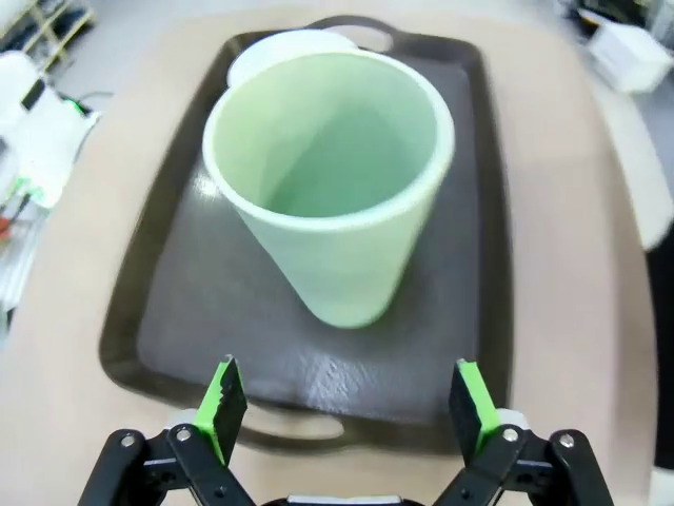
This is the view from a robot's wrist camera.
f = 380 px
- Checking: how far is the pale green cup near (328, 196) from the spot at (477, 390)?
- 0.144 m
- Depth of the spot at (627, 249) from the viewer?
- 0.266 m
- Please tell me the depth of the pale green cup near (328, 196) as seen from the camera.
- 0.220 m
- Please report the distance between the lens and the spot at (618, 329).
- 0.240 m
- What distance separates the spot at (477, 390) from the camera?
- 0.110 m
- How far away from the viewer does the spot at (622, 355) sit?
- 0.231 m
